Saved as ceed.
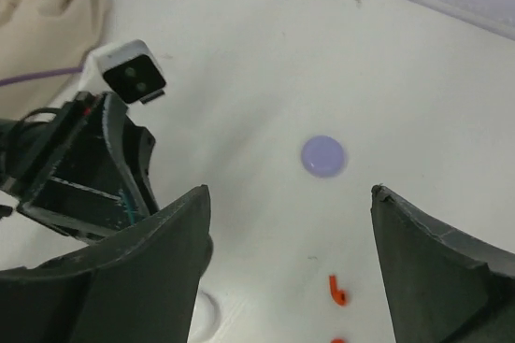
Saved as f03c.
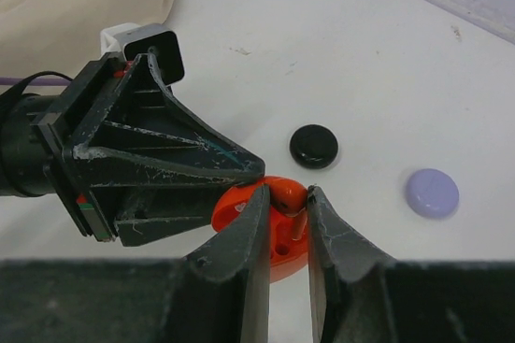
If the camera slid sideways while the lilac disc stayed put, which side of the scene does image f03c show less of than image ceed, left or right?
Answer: right
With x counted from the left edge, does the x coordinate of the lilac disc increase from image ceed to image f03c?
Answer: yes
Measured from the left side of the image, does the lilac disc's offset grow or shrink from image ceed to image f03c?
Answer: grow
